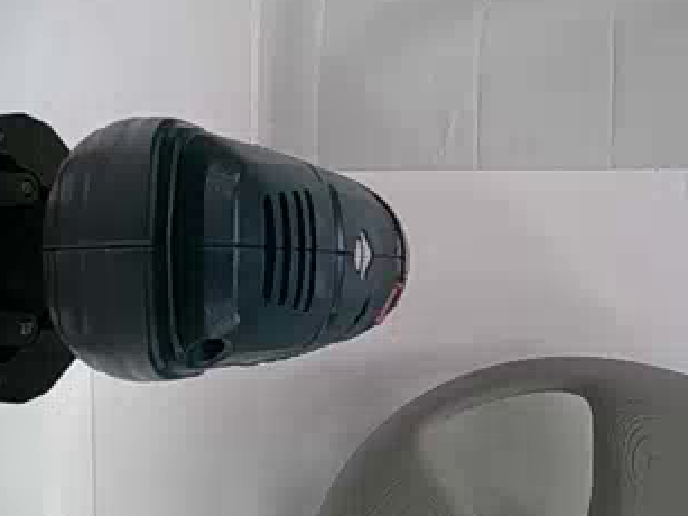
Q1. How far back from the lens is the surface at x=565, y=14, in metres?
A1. 0.880 m

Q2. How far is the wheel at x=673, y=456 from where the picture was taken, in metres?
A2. 0.219 m

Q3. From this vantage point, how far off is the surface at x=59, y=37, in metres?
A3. 0.281 m

